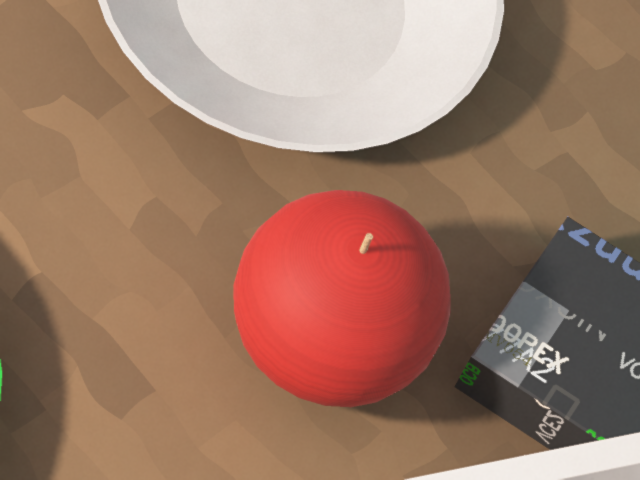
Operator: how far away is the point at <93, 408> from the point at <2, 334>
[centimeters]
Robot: about 4.3 cm
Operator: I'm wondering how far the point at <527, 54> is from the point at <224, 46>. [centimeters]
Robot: about 12.4 cm
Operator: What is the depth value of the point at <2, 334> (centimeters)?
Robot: about 91.7 cm
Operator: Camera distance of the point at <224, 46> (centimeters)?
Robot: about 99.1 cm
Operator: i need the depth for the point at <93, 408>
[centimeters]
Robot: about 91.0 cm
